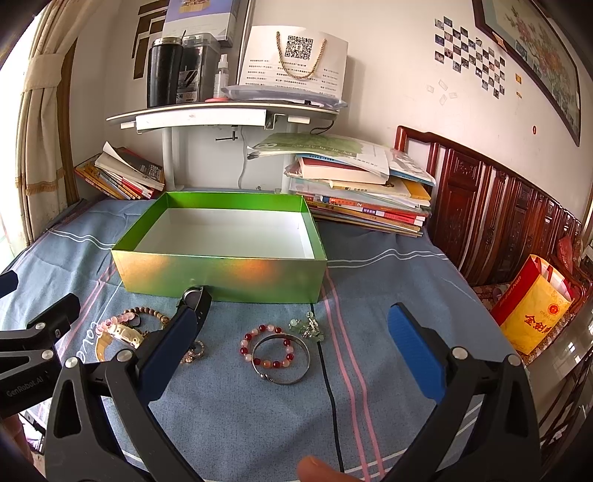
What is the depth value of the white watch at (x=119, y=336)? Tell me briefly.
16.6 cm or so.
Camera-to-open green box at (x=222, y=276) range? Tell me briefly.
Looks like 25.6 cm.
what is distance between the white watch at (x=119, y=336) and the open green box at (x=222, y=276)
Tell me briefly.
Around 14.1 cm.
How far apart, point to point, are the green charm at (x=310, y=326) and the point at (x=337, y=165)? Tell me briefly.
About 29.5 cm, straight-line.
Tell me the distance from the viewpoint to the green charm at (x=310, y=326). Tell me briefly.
Maybe 25.4 cm.
